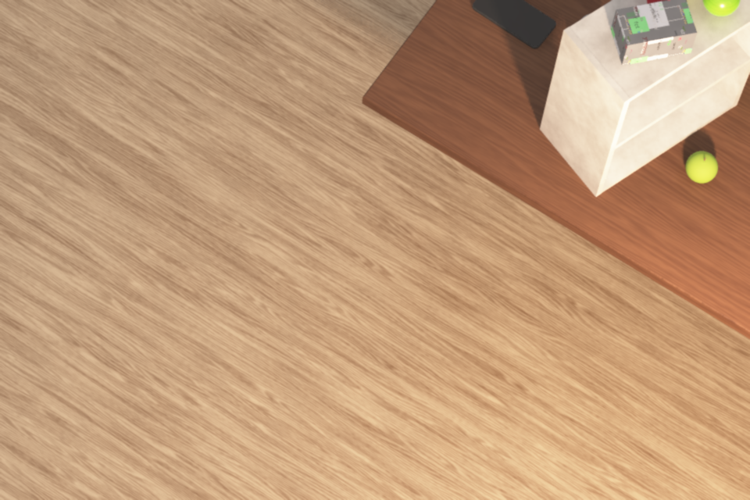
Compare the depth of pixel <118, 148> and the box @ <653, 31>. Which is farther? pixel <118, 148>
How much farther from the viewer is pixel <32, 205> than pixel <708, 153>? Give it in m. 0.76
What's the camera depth reading for the phone @ <517, 19>? Give it in m. 4.70
Give me the depth of pixel <425, 5>. Give it in m. 5.56
Looking at this photo, what's the depth of pixel <679, 120>? Give it in m. 4.62
Depth reading at pixel <388, 375>? Give it in m. 5.18
What's the straight distance from the phone @ <517, 19> over to pixel <679, 120>? Give it in m. 0.37
Estimate the distance from the camera to pixel <672, 139>. Give it in m. 4.60
